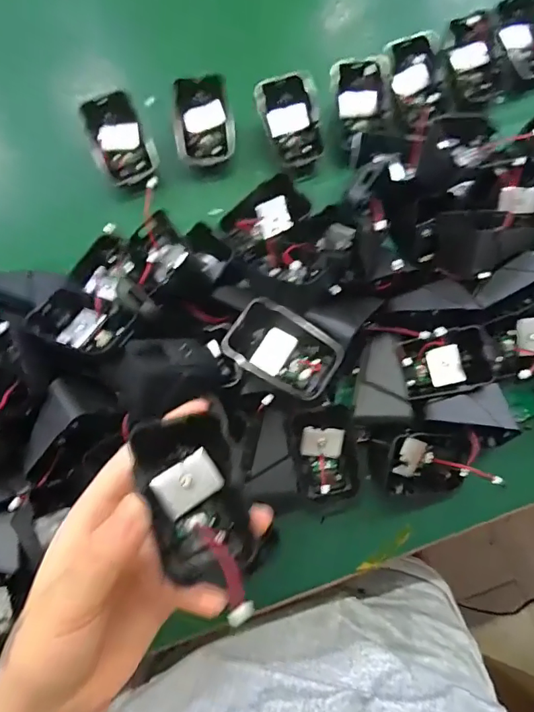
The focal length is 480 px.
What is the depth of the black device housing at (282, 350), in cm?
31.5
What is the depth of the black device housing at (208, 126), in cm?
39.7
